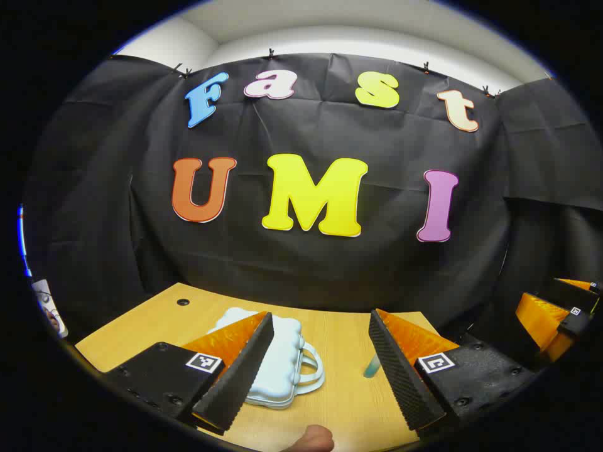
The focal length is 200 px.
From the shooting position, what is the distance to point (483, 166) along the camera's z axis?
19.59 inches

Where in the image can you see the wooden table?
[341, 402]

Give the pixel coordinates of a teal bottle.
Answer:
(371, 366)

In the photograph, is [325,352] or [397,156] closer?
[325,352]

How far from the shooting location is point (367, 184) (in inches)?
23.28

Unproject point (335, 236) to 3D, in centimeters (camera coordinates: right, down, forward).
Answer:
(10.6, 4.0, 62.4)

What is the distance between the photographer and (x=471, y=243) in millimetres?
542

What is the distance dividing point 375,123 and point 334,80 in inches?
10.57

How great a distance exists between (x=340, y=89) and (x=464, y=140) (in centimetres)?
53.2

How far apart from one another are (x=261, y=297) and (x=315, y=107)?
31.76 inches

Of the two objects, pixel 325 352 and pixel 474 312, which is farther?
pixel 474 312

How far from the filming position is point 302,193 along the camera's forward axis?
624 mm

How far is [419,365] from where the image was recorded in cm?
5.4

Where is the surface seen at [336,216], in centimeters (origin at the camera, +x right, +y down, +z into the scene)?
(11.1, -3.5, 61.6)

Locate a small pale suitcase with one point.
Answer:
(278, 361)

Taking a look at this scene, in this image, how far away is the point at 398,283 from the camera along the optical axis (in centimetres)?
61.6

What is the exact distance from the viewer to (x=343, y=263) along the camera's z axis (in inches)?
24.84

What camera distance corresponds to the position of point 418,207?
572mm

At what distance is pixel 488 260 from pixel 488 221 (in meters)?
0.178

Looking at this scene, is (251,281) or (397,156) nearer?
(397,156)
